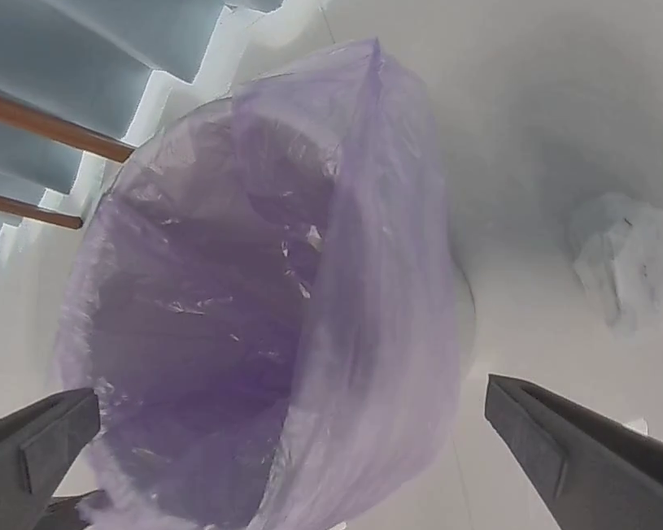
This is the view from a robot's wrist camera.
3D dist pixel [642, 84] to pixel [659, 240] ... 14 cm.
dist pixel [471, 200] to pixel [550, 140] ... 9 cm.
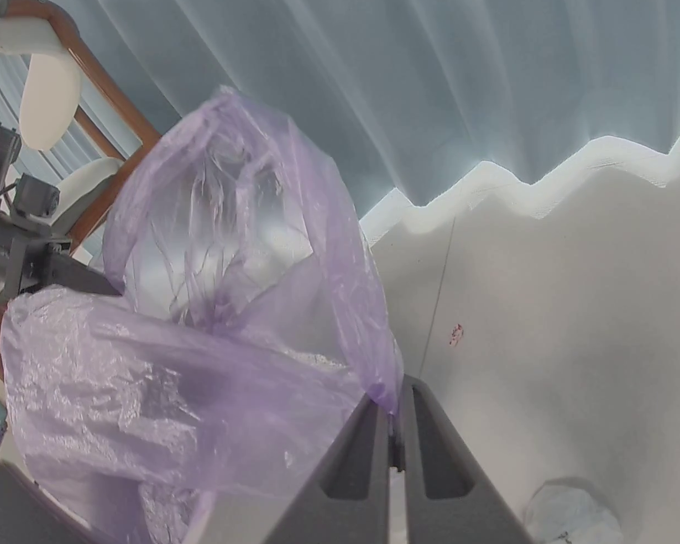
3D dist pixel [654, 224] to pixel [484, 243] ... 24 cm.
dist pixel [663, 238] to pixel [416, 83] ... 41 cm.
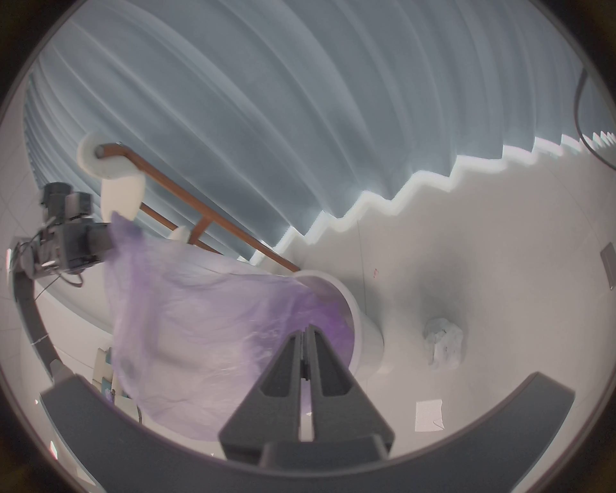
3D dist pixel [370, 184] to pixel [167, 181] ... 63 cm.
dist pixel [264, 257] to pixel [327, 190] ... 43 cm.
